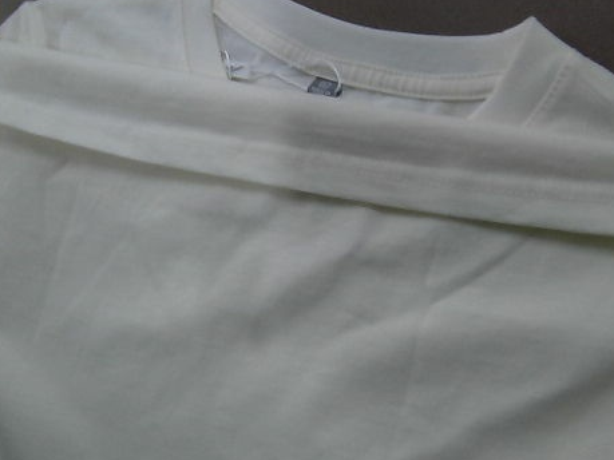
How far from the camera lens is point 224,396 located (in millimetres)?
310

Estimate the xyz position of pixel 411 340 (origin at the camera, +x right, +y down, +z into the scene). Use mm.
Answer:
(47, 50, 278)

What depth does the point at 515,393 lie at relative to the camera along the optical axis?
10.26 inches

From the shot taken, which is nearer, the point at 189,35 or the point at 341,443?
the point at 341,443

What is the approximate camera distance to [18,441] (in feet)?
1.153

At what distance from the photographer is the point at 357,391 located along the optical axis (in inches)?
11.23

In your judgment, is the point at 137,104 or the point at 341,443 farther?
the point at 137,104

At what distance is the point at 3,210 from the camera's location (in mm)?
371

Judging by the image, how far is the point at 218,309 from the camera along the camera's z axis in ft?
1.028

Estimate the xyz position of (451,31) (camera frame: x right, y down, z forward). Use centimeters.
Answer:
(6.5, -8.9, 28.1)

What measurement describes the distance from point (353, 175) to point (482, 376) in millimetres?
107

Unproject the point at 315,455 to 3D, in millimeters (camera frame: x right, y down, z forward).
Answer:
(4, 107, 290)

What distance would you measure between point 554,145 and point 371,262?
94mm

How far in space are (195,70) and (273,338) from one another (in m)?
0.145

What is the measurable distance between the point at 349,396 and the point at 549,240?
0.113 metres

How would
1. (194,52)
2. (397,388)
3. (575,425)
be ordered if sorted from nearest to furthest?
(575,425) < (397,388) < (194,52)

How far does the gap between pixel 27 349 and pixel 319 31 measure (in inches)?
9.51

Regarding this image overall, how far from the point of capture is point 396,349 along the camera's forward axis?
28.0 centimetres

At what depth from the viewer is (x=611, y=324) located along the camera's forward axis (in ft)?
0.815

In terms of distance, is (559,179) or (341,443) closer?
(559,179)

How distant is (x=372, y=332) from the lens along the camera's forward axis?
28.5 cm

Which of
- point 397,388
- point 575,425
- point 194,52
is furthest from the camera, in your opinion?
point 194,52
